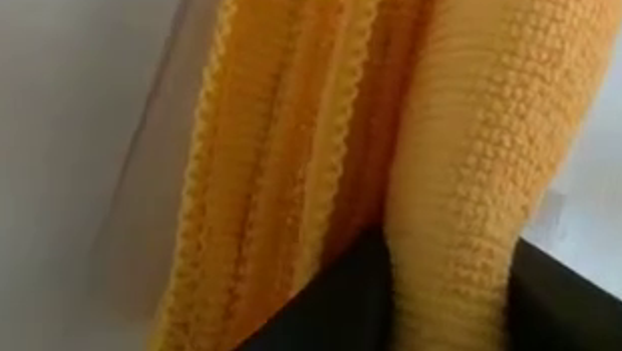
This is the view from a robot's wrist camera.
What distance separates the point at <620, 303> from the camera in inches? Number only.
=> 2.9
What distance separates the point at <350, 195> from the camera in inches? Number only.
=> 3.8
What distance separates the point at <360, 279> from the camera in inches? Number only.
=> 3.3
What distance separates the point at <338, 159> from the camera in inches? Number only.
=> 3.7
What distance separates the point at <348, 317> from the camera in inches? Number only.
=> 2.9
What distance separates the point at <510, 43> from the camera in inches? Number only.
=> 3.3
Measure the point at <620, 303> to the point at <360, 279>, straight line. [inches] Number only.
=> 1.2
